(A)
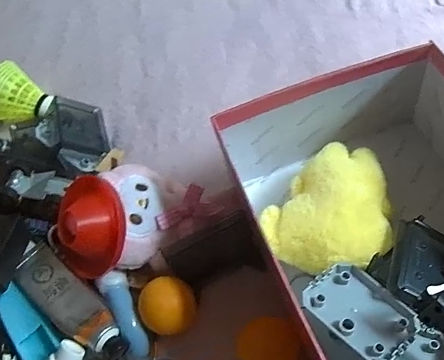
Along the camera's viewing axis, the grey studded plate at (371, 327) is 24.8 cm out.
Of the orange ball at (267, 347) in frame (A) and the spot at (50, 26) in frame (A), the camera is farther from the spot at (50, 26) in frame (A).
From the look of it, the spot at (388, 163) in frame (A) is 35.6 cm from the camera.
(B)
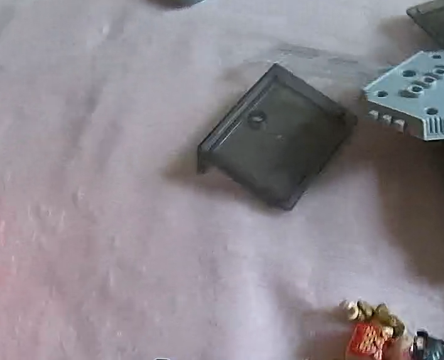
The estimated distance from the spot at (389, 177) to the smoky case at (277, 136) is 5.4 cm.
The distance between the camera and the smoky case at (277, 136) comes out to 21.4 cm.
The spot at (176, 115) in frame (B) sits 25.2 cm from the camera.
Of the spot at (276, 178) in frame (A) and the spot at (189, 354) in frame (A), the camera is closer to the spot at (189, 354) in frame (A).
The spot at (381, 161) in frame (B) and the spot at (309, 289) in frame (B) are 6.9 cm apart.
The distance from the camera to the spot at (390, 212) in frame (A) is 31.8 cm.
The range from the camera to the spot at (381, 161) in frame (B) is 20.4 cm.
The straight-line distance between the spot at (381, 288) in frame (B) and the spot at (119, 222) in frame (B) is 12.4 cm.
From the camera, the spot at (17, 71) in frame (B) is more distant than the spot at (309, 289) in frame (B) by 15.7 cm.
